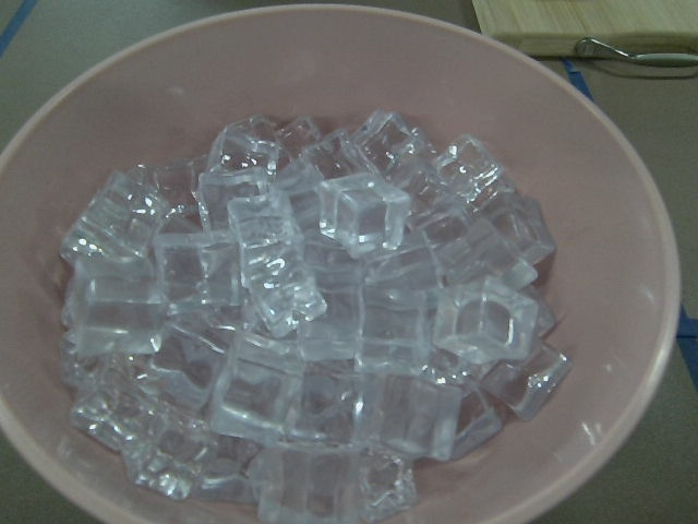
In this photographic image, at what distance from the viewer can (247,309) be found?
164 millimetres

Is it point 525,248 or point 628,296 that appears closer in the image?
point 628,296

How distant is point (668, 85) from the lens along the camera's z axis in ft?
1.150

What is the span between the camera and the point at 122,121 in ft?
0.631

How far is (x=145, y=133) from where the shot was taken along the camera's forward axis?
0.662 ft

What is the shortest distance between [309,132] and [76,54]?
0.223 m

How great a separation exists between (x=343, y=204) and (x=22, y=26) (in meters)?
0.338

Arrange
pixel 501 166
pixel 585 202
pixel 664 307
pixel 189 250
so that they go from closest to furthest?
1. pixel 664 307
2. pixel 189 250
3. pixel 585 202
4. pixel 501 166

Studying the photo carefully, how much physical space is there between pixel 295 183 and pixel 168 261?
0.179 feet

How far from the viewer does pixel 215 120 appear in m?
0.220

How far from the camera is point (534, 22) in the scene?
0.358m

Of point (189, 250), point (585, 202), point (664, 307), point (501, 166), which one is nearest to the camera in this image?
point (664, 307)

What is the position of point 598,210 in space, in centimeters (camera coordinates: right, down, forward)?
(8.7, -1.9, 17.8)

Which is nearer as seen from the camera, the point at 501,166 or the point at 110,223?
the point at 110,223

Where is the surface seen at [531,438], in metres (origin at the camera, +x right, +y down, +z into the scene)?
(0.057, 0.055, 0.160)

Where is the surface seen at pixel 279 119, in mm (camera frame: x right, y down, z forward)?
(-32, -66, 232)

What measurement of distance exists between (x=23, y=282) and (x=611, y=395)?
6.81 inches

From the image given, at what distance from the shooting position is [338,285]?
169 millimetres

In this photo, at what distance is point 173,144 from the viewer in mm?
213

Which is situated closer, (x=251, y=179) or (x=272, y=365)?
(x=272, y=365)

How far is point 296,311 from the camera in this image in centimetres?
16.1

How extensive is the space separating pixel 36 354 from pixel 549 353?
0.523 feet
